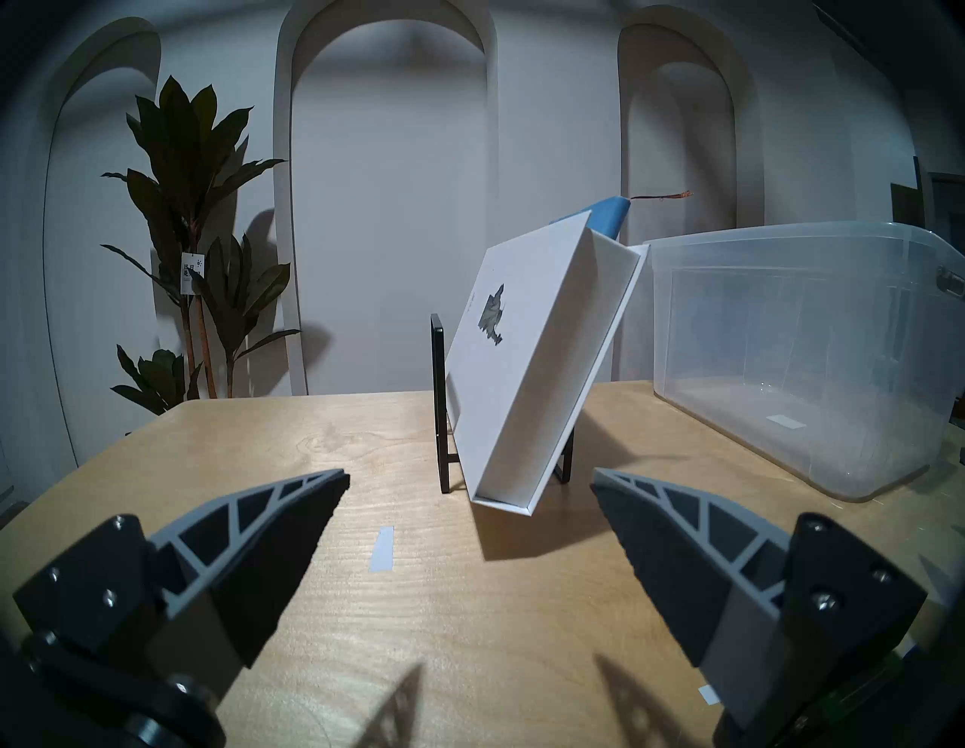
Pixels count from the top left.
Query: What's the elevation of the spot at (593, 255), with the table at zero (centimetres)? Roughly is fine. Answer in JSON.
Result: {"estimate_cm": 18}
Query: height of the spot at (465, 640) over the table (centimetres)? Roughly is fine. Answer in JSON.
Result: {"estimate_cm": 0}
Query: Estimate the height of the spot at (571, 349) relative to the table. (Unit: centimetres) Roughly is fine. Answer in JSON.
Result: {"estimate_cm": 13}
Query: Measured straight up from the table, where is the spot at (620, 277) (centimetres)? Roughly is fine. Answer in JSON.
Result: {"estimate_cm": 17}
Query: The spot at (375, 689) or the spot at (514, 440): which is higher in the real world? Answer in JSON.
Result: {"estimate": "spot at (514, 440)"}
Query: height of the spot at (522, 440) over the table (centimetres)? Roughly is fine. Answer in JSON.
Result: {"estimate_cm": 8}
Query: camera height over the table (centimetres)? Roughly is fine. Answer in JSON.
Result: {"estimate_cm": 17}
